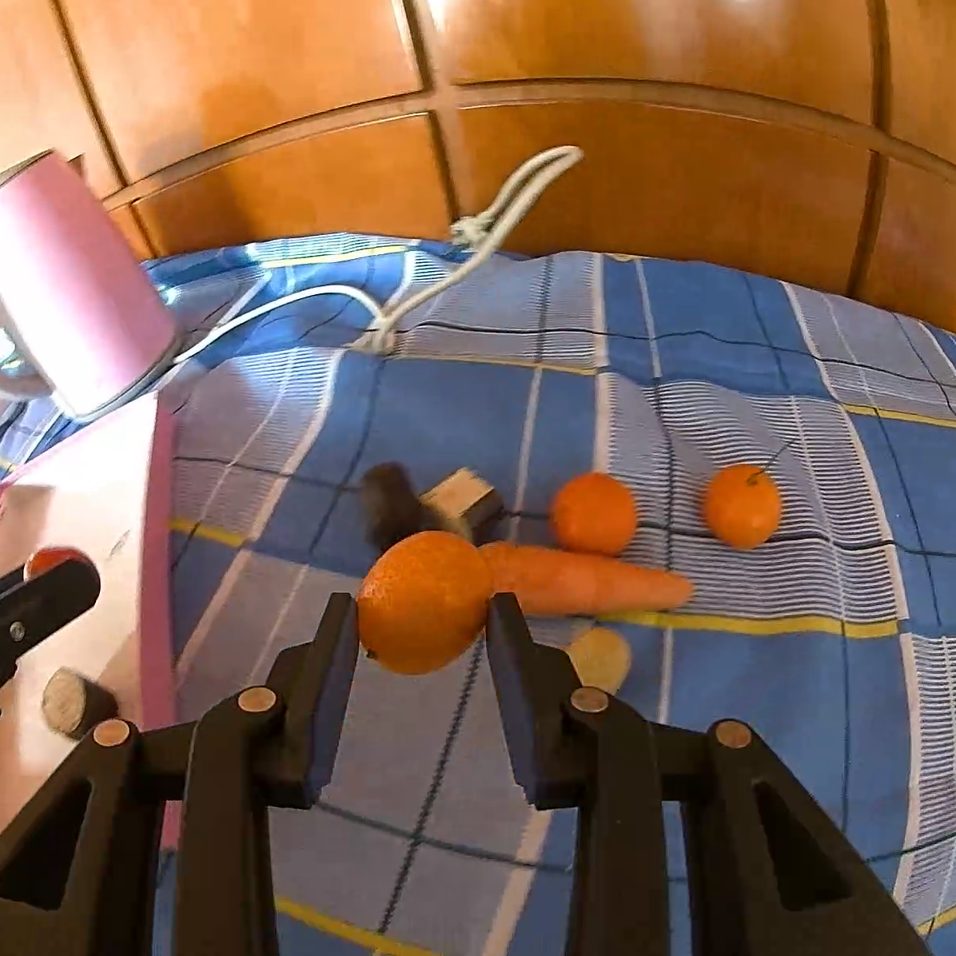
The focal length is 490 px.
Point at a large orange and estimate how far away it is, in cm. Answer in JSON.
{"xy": [424, 593], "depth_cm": 11.2}
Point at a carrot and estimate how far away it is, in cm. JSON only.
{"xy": [553, 582], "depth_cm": 18.3}
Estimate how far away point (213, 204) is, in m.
0.429
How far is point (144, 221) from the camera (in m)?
0.459
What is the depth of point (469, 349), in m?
0.323
